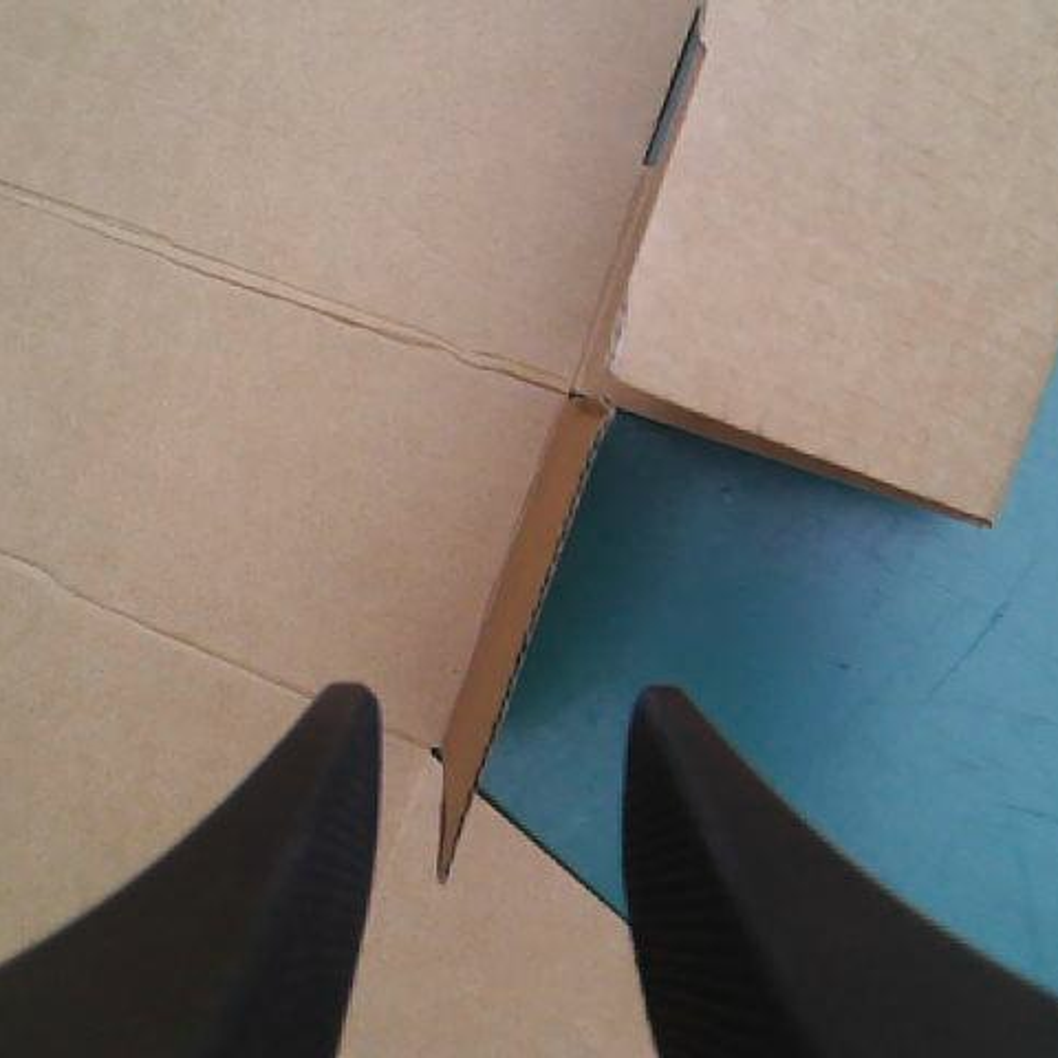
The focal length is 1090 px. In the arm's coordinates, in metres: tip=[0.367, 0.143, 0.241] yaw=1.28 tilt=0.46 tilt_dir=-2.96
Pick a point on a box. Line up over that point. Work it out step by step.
Box: at (223, 329)
Where the gripper would land: (628, 637)
Gap right in the image ~ -0.110 m
Gap up in the image ~ 0.079 m
Image right, in the arm's axes = (cos(yaw), sin(yaw)) = (cos(1.28), sin(1.28)) = (0.287, 0.958)
Image up, in the arm's axes = (-sin(yaw), cos(yaw)) = (-0.958, 0.287)
Move = gap right * image right + gap up * image up = -0.110 * (0.287, 0.958) + 0.079 * (-0.958, 0.287) = (-0.107, -0.083) m
New position = tip + move = (0.367, 0.143) + (-0.107, -0.083) = (0.260, 0.060) m
Length of the move = sqrt((-0.107)**2 + (-0.083)**2) = 0.135 m
Lined up already (within 0.02 m)? 0.135 >= 0.02, so no
